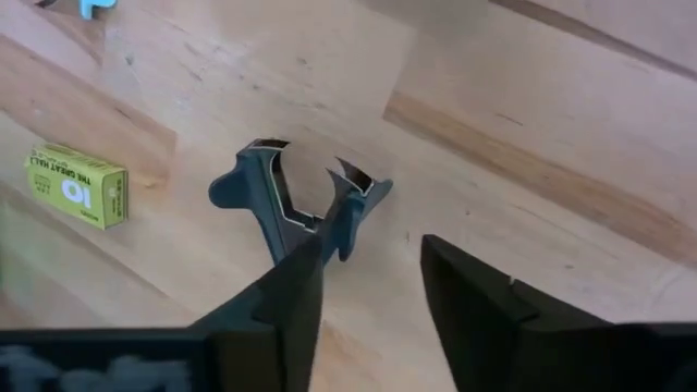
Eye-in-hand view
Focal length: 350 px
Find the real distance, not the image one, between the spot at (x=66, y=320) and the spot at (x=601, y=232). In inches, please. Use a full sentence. A string stretched from the spot at (x=66, y=320) to the spot at (x=601, y=232) would measure 11.9 inches.
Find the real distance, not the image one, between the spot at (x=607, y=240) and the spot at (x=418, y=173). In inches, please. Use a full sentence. A string stretched from the spot at (x=607, y=240) to the spot at (x=418, y=173) would measure 2.4 inches.
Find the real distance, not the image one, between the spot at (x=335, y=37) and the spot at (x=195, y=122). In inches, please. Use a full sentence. A string stretched from the spot at (x=335, y=37) to the spot at (x=195, y=122) would measure 2.9 inches.
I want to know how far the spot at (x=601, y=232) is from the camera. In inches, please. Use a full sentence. The spot at (x=601, y=232) sits 4.3 inches from the camera.
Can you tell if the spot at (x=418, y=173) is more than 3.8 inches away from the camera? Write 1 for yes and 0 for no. 1
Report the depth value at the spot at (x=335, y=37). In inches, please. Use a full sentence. From where the picture was taken, the spot at (x=335, y=37) is about 4.9 inches away.
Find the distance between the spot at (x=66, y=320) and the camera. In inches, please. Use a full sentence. The spot at (x=66, y=320) is at a depth of 9.2 inches.
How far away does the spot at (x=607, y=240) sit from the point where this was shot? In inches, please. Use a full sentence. In this image, the depth of the spot at (x=607, y=240) is roughly 4.3 inches.
